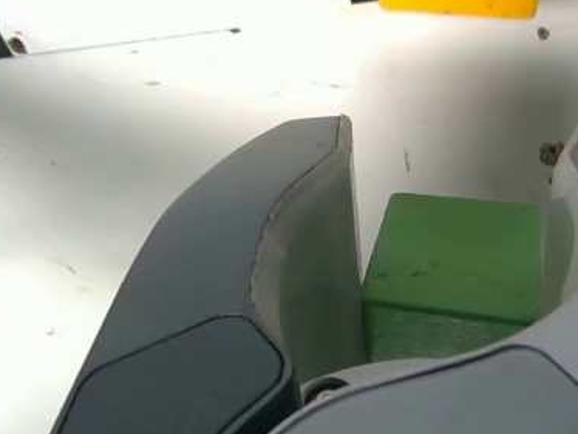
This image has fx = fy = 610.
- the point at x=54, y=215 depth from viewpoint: 36cm.
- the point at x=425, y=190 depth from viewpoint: 28cm.
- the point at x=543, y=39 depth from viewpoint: 22cm.
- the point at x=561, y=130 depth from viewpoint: 24cm.
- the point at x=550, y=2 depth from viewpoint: 21cm.
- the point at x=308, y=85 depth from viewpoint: 26cm.
